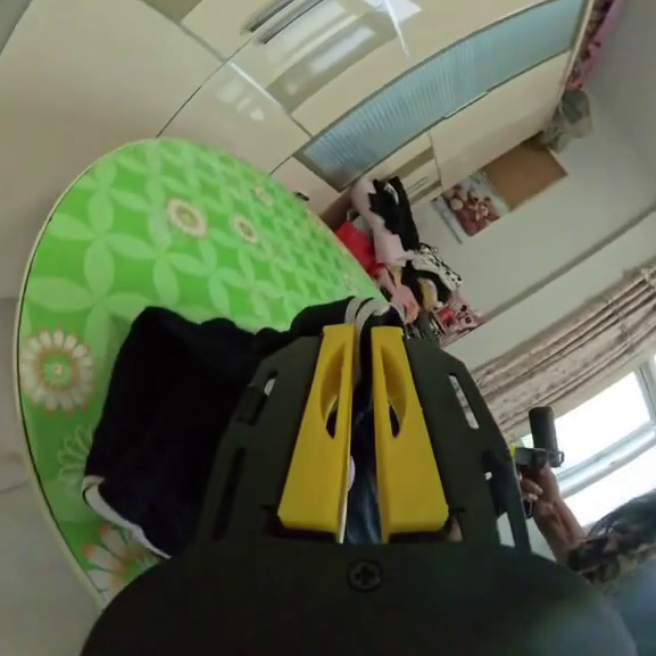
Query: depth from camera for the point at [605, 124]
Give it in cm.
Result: 209 centimetres
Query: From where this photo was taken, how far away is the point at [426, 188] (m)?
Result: 2.40 metres
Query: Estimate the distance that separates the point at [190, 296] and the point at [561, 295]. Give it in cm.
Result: 311 centimetres
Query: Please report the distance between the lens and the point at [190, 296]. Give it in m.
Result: 0.42 metres
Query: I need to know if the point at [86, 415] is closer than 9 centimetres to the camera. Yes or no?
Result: no
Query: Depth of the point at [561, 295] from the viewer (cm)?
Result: 245 centimetres
